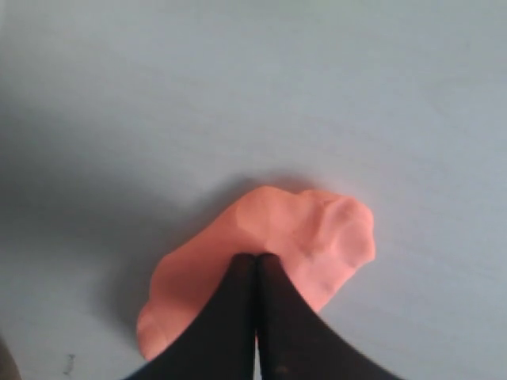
measured fingertip distance to the clay (centimeters):
2.7
